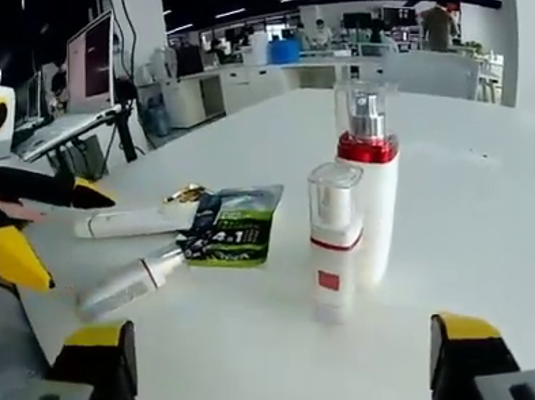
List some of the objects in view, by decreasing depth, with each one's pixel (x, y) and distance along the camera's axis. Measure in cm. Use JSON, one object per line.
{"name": "computer monitor", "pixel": [357, 19], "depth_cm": 437.6}
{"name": "computer monitor", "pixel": [394, 17], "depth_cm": 393.8}
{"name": "blue plastic bin", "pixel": [279, 51], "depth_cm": 270.2}
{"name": "computer monitor", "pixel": [90, 79], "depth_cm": 57.5}
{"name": "white tube", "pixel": [169, 218], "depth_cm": 34.0}
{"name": "black green snack pouch", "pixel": [232, 227], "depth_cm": 32.9}
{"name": "white red spray bottle", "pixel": [368, 143], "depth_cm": 17.1}

